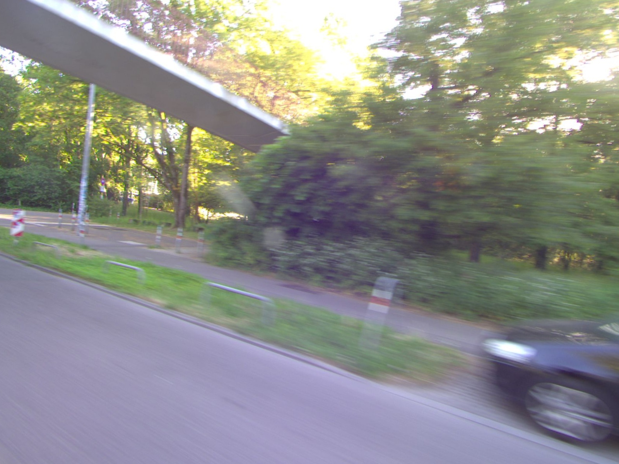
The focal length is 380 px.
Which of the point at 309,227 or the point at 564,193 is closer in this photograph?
the point at 564,193

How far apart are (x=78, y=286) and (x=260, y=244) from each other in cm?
683

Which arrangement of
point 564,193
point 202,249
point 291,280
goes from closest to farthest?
point 564,193 < point 291,280 < point 202,249

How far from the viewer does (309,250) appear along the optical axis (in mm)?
10238

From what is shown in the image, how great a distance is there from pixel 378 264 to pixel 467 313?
2.30m

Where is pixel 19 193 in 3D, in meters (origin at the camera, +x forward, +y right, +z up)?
(34.42, -25.54, 3.21)

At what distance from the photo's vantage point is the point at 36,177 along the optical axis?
34345 millimetres

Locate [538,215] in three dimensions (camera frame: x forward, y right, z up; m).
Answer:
(7.49, 4.55, 0.30)

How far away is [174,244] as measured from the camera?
18.0 metres

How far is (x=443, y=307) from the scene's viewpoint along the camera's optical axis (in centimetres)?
866

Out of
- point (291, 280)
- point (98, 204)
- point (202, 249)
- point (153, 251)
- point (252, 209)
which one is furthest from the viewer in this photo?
point (98, 204)

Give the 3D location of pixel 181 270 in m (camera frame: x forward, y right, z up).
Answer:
(10.74, -3.58, -1.03)

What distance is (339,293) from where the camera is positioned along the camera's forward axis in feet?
32.6

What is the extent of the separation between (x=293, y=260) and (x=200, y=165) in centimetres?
1916

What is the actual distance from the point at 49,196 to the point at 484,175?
127 ft

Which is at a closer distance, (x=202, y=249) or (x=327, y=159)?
(x=327, y=159)

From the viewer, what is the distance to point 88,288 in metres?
7.68

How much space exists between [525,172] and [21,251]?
12.9 metres

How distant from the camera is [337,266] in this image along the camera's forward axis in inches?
408

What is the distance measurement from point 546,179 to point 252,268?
8105mm

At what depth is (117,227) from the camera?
24.7 m

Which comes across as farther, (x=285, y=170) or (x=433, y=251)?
(x=285, y=170)

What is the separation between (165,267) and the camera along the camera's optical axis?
35.5 ft
